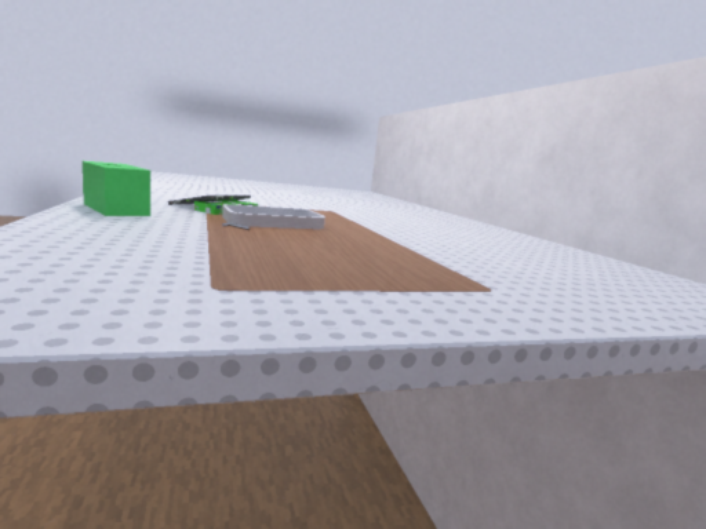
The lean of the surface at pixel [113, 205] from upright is 0 deg.
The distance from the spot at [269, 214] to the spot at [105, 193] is 22.2 cm.
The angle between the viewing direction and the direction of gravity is 77 deg.
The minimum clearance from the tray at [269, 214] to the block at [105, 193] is 9.3 cm.
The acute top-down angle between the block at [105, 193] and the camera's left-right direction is 46 deg.
